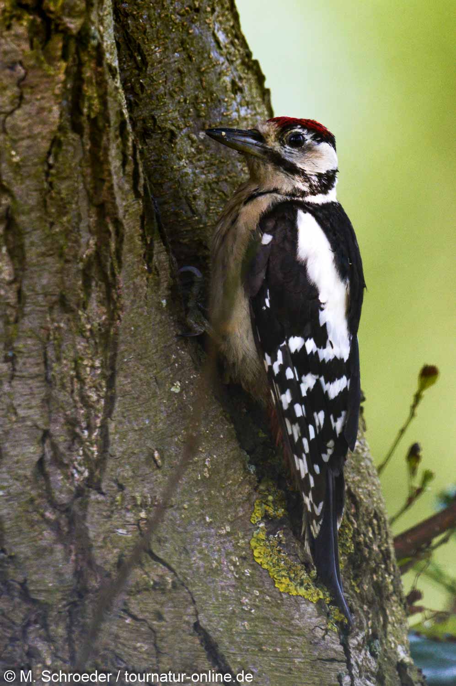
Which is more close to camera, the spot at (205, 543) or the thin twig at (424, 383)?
spot at (205, 543)
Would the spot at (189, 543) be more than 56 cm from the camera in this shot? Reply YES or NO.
NO
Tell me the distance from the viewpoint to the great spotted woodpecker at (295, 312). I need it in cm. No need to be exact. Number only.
40
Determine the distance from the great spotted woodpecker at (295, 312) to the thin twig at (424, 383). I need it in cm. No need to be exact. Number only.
6
